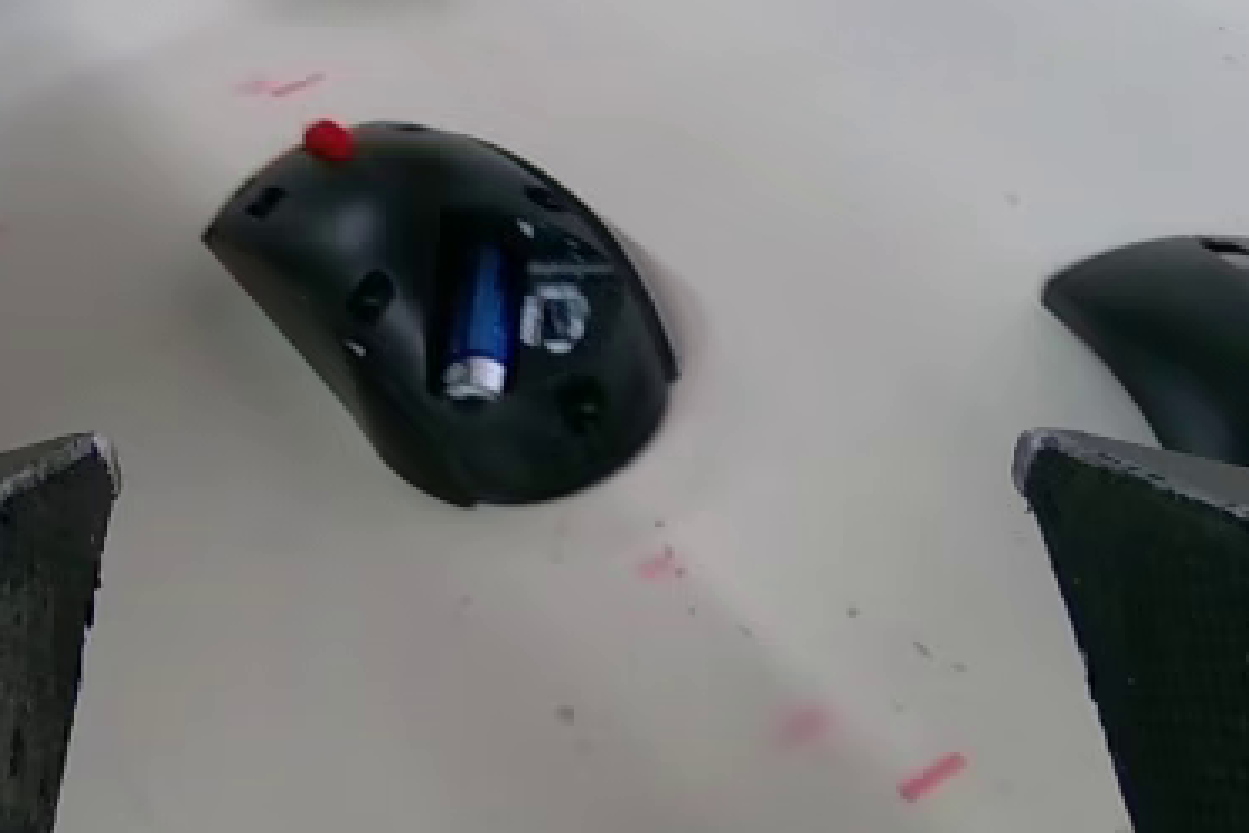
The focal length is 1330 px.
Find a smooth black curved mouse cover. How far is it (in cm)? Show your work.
Pixel: (354, 236)
Opposite edges: (343, 398), (581, 202)
Apparent span = sqrt((581 - 343)^2 + (398 - 202)^2) = 308 px
Actual span: about 5.9 cm
Distance from the camera = focal length * actual span / apparent span = 1330 * 5.9 / 308 = 25.5 cm
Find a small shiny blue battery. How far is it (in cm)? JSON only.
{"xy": [481, 354], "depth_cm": 23.4}
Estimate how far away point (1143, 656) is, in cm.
8.7
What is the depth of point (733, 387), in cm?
24.9
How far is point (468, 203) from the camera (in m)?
0.251
